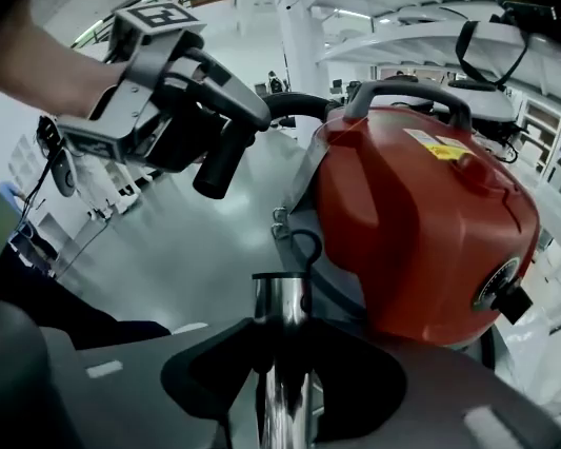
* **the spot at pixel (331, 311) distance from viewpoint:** 11 centimeters
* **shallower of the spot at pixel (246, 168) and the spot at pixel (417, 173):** the spot at pixel (417, 173)
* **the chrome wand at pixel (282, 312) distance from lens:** 8 centimeters
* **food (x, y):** not found
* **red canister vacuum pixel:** (420, 218)
